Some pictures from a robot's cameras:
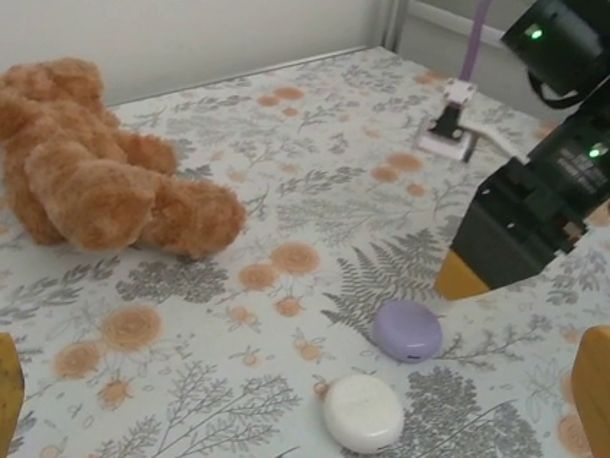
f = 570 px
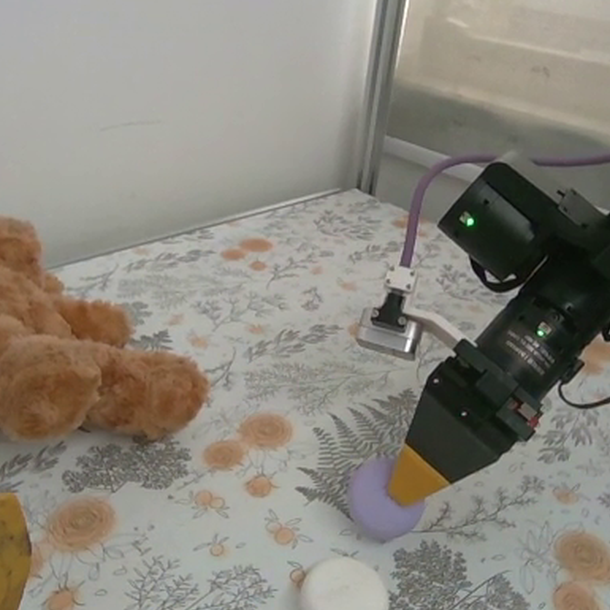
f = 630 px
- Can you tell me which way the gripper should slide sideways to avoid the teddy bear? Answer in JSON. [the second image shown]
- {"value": "right"}
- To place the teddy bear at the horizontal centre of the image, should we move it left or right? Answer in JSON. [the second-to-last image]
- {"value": "right"}
